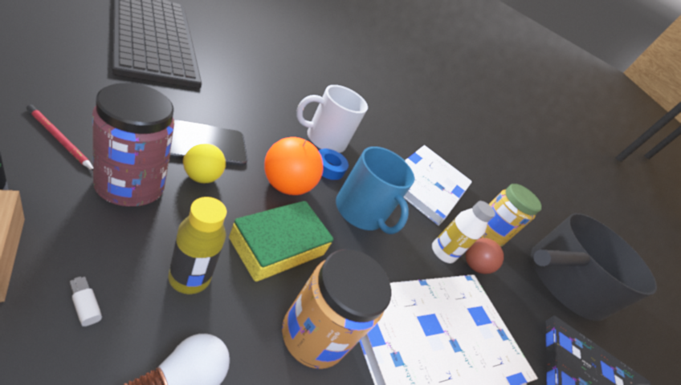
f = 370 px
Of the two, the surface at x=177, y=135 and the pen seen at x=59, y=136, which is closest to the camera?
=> the pen seen at x=59, y=136
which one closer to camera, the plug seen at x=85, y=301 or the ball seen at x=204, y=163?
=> the plug
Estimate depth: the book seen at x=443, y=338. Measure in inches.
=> about 17.9 in
